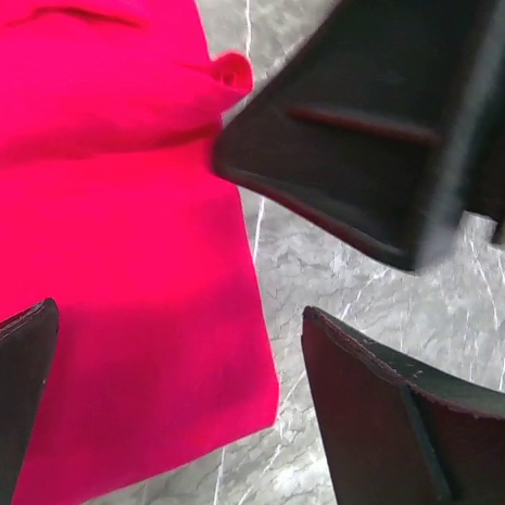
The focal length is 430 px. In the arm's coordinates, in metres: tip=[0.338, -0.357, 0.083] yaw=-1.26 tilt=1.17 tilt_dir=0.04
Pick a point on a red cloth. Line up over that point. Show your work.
Red cloth: at (30, 136)
Spot straight below the gripper: (125, 321)
Error right in the picture ~ -0.047 m
Error up in the picture ~ 0.075 m
Picture right, in the arm's axes = (cos(yaw), sin(yaw)) = (cos(-1.26), sin(-1.26)) = (0.306, -0.952)
Picture up, in the arm's axes = (-sin(yaw), cos(yaw)) = (0.952, 0.306)
Move = error right * picture right + error up * picture up = -0.047 * (0.306, -0.952) + 0.075 * (0.952, 0.306) = (0.057, 0.068) m
Target = tip + move = (0.338, -0.357) + (0.057, 0.068) = (0.395, -0.289) m
Distance to move = sqrt(0.057**2 + 0.068**2) = 0.089 m
Lined up before moving (within 0.02 m)? 0.089 >= 0.02, so no
